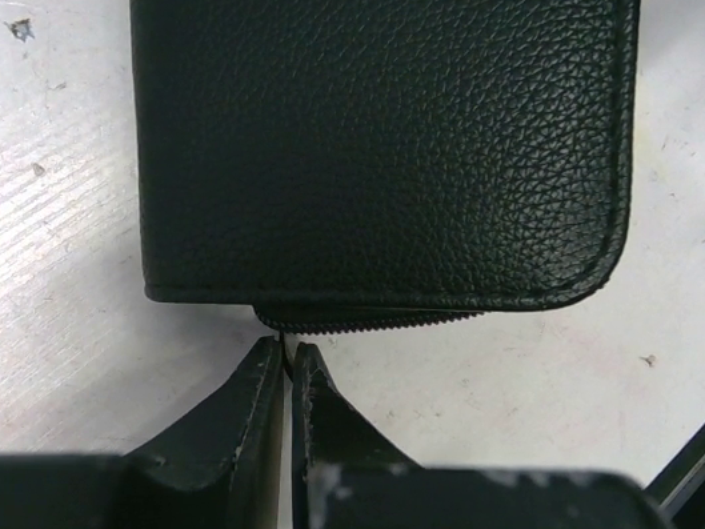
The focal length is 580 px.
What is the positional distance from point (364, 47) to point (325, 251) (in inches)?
1.56

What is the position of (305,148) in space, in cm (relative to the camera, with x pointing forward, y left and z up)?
(11.3, 0.9, 2.3)

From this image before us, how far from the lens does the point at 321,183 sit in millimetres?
114

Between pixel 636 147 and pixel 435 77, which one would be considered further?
pixel 636 147

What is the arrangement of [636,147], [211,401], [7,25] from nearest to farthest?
[211,401]
[7,25]
[636,147]

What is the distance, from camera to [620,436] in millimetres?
200

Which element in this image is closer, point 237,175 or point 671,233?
point 237,175

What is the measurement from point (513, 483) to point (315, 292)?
8.5 cm

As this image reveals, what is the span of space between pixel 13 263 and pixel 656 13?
0.212 metres

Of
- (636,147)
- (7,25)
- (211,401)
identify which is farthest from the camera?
(636,147)

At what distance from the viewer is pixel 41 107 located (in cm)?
12.7

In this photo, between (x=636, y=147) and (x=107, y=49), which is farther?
(x=636, y=147)

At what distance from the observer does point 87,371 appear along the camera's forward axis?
132 millimetres

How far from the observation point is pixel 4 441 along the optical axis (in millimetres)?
125

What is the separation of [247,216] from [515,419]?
115mm

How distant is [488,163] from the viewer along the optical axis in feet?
0.370

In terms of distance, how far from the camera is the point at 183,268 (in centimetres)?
11.4

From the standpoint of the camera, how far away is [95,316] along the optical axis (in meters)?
0.132

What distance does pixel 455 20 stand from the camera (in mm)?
111

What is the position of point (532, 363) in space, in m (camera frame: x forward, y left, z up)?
(0.184, -0.056, -0.031)

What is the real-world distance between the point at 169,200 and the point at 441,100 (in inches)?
2.22

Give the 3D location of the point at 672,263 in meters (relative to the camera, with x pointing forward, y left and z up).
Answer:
(0.208, -0.111, 0.000)
